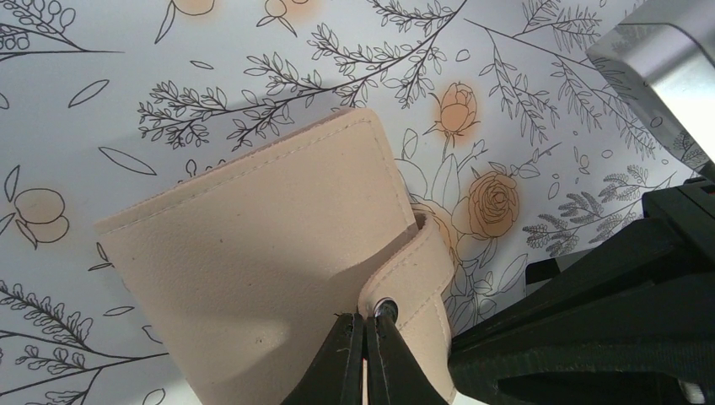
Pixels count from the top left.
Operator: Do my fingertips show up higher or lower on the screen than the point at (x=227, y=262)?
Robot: Lower
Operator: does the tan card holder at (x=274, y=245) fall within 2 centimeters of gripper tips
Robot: No
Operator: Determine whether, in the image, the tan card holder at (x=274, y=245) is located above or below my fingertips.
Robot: Above
